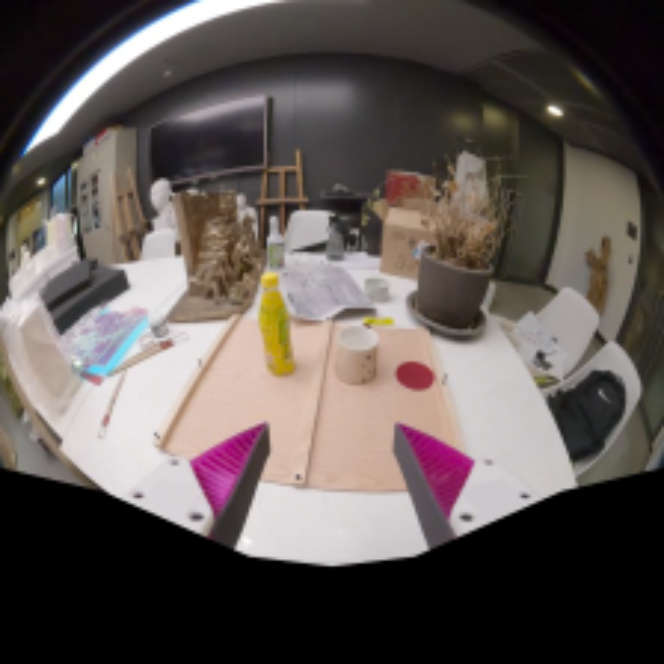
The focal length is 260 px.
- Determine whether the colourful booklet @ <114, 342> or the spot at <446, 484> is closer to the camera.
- The spot at <446, 484>.
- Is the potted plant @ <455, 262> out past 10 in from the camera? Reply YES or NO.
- YES.
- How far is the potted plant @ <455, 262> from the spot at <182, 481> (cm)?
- 74.1 cm.
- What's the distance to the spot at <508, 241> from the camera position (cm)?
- 275.2 cm.
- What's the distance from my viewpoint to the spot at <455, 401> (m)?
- 0.500 m.
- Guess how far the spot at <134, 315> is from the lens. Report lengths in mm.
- 691 mm.
